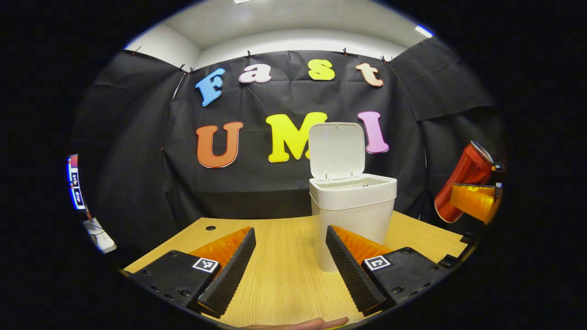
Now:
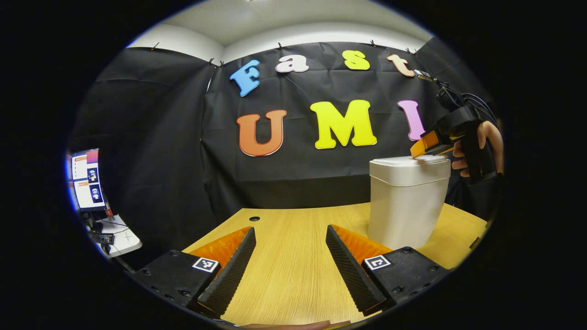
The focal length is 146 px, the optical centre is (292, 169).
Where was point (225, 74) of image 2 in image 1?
[192, 82]
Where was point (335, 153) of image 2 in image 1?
[289, 166]
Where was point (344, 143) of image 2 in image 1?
[297, 156]
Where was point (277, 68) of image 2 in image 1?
[240, 77]
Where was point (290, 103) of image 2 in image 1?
[248, 115]
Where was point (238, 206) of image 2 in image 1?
[197, 215]
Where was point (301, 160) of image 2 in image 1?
[255, 172]
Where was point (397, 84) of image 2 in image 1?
[361, 95]
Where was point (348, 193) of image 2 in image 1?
[301, 205]
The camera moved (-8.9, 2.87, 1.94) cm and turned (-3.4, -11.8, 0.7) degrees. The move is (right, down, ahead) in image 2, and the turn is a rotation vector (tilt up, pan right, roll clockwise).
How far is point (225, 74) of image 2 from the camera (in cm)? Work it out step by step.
Match in image 1: (192, 82)
Lens distortion: too large to triangulate
Estimated depth ≈ 73.5 cm
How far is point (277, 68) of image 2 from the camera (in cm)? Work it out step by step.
Match in image 1: (240, 77)
Lens distortion: too large to triangulate
Estimated depth ≈ 71.8 cm
